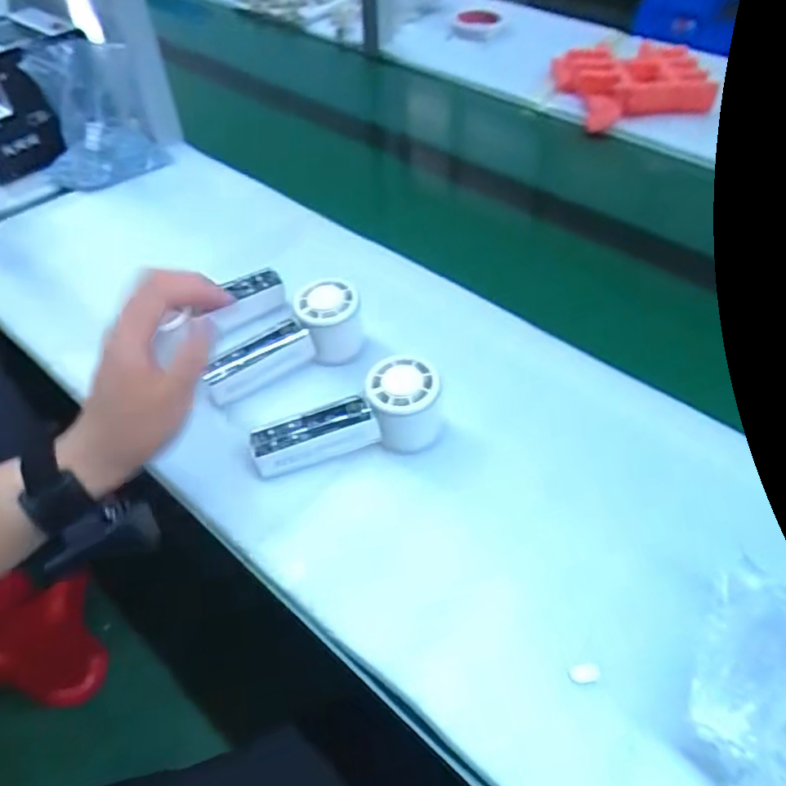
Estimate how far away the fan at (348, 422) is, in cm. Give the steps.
Edges: (250, 434), (440, 399)
Real size ≈ 15.3 cm
Size in the image = √((440 - 250)² + (434 - 399)²) = 193 px
Focal length ≈ 610 px
Depth = focal length · real size / size in the image = 610 · 15.3 / 193 = 48.4 cm
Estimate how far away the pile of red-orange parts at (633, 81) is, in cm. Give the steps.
Edges: (552, 89), (699, 62)
Real size ≈ 21.3 cm
Size in the image = √((699 - 552)² + (89 - 62)²) = 149 px
Depth = focal length · real size / size in the image = 610 · 21.3 / 149 = 87.2 cm
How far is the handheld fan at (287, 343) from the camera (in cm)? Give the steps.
Edges: (202, 380), (362, 323)
Real size ≈ 15.0 cm
Size in the image = √((362 - 202)² + (380 - 323)²) = 170 px
Depth = focal length · real size / size in the image = 610 · 15.0 / 170 = 53.8 cm
